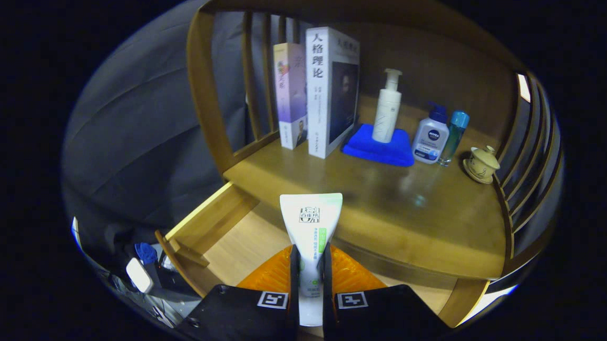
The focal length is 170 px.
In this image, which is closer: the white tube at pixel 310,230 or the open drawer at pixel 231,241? white tube
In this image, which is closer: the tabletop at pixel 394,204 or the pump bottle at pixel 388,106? tabletop
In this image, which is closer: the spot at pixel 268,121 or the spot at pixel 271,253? spot at pixel 271,253
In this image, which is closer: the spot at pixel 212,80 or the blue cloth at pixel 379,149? spot at pixel 212,80
